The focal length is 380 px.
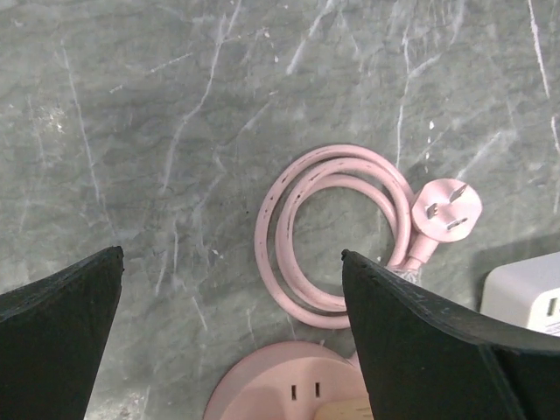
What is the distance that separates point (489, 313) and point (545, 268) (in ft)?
0.138

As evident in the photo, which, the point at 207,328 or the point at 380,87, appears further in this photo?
the point at 380,87

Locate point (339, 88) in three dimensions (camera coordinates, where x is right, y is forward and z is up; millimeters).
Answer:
(36, 240, 76)

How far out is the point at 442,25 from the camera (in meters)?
0.266

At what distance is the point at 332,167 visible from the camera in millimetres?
210

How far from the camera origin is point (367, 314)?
0.120 meters

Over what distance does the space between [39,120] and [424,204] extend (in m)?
0.216

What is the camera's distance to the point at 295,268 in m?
0.209

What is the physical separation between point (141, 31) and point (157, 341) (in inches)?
6.78

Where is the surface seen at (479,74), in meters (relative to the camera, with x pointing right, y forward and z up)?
(0.136, 0.272, 0.093)

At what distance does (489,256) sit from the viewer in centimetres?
26.5

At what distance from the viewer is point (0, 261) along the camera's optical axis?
7.01 inches

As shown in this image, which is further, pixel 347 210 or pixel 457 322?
pixel 347 210

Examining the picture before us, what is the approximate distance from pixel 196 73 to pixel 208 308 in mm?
134

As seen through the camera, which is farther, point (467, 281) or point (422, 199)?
point (467, 281)

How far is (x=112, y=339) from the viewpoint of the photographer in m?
0.192

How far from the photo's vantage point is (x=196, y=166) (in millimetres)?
210
